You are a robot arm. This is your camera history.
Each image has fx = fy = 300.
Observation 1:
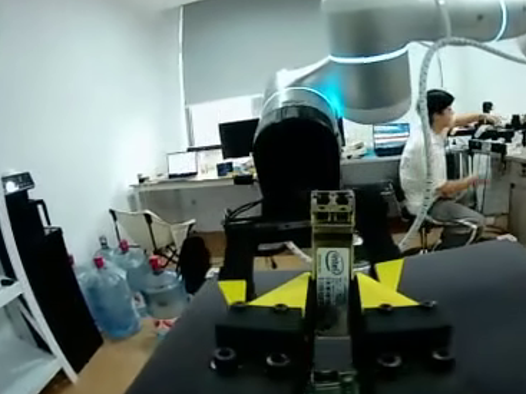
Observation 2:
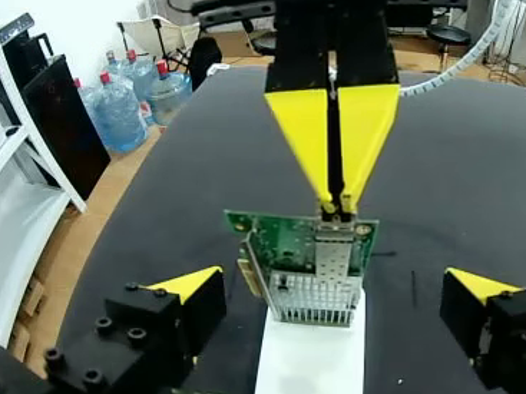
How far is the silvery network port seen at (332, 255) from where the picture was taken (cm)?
12.8
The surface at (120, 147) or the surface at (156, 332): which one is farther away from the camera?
surface at (120, 147)
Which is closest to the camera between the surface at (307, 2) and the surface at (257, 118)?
surface at (307, 2)
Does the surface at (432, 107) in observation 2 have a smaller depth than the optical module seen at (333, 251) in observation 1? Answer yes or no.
No.
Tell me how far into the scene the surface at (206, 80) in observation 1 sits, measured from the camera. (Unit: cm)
297.8
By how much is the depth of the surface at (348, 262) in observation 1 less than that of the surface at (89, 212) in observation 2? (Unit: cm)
133.1
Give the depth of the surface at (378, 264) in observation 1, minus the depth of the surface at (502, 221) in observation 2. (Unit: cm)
-5.9
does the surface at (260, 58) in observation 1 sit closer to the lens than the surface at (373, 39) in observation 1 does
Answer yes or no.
No.
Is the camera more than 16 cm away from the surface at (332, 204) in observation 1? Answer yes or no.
No.
